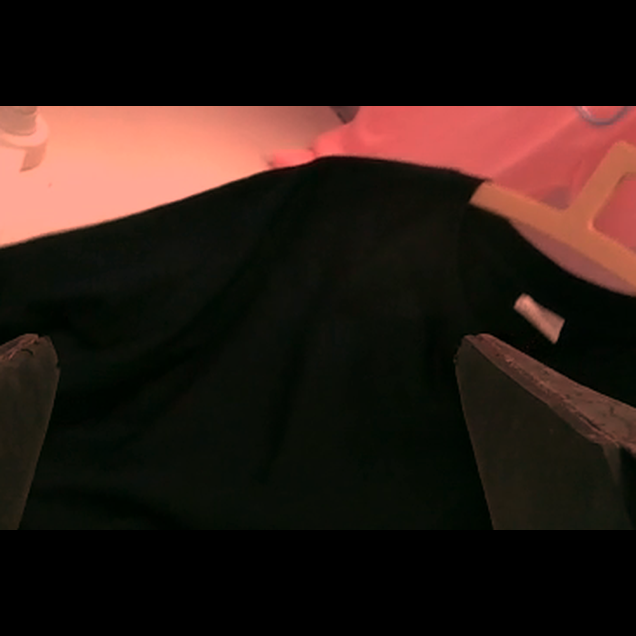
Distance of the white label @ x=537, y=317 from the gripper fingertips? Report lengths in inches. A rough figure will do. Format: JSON {"answer_in": 11}
